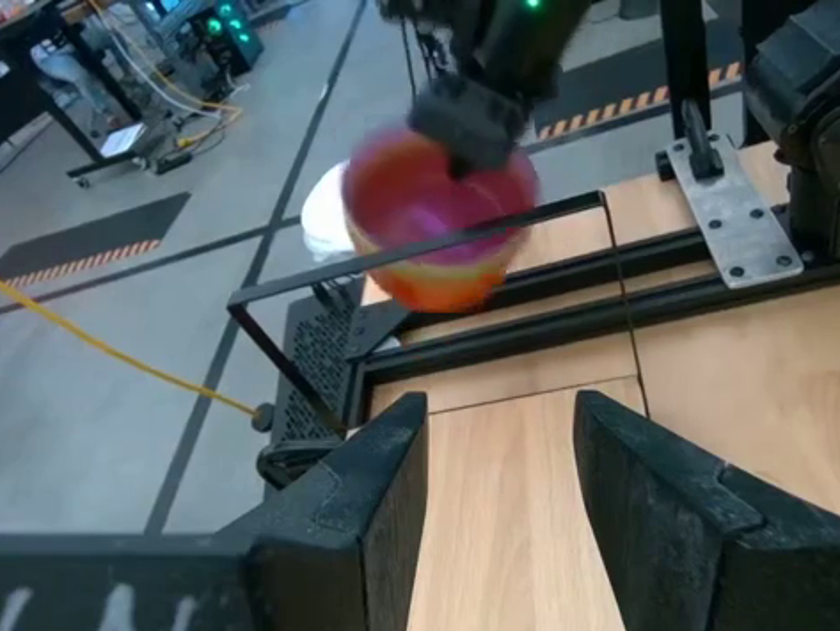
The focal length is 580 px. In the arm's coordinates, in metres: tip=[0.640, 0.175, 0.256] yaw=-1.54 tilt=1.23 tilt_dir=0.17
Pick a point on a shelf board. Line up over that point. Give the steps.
Shelf board: pixel (501, 363)
Spot straight below the gripper: below the picture
Offset right in the picture ≈ -0.061 m
Offset up in the picture ≈ 0.246 m
Picture right, in the arm's axes = (cos(yaw), sin(yaw)) = (cos(-1.54), sin(-1.54)) = (0.031, -1.000)
Picture up, in the arm's axes = (-sin(yaw), cos(yaw)) = (1.000, 0.031)
Move = offset right · picture right + offset up · picture up = -0.061 · (0.031, -1.000) + 0.246 · (1.000, 0.031) = (0.244, 0.069) m
Target = tip + move = (0.640, 0.175) + (0.244, 0.069) = (0.884, 0.244) m
Distance to move = √(0.244² + 0.069²) = 0.254 m
Lined up already (within 0.02 m)? 0.254 ≥ 0.02, so no
